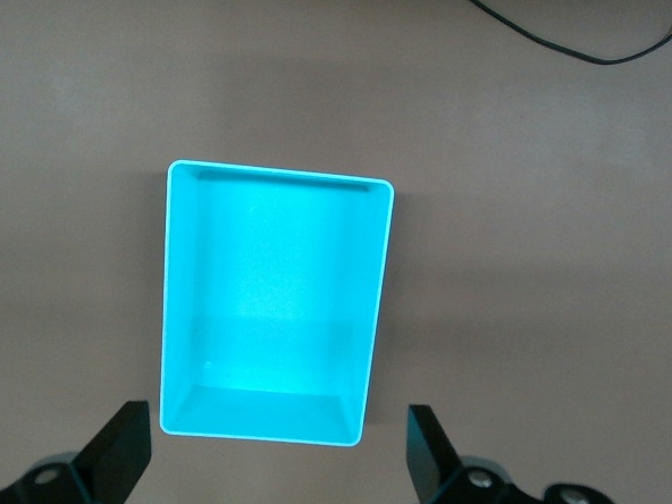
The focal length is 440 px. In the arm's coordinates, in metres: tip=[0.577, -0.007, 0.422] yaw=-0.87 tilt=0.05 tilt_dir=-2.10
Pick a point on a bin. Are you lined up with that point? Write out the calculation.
Bin: pixel (372, 309)
Where the gripper would land: (294, 246)
Error right in the image ~ 0.086 m
Error up in the image ~ -0.057 m
Image right, in the arm's axes = (cos(yaw), sin(yaw)) = (cos(-0.87), sin(-0.87)) = (0.645, -0.764)
Image up, in the arm's axes = (-sin(yaw), cos(yaw)) = (0.764, 0.645)
Move = error right * image right + error up * image up = 0.086 * (0.645, -0.764) + (-0.057) * (0.764, 0.645) = (0.012, -0.102) m
Target = tip + move = (0.577, -0.007) + (0.012, -0.102) = (0.589, -0.109) m
Length of the move = sqrt(0.012**2 + (-0.102)**2) = 0.103 m
Lined up (within 0.02 m)? 0.103 >= 0.02, so no
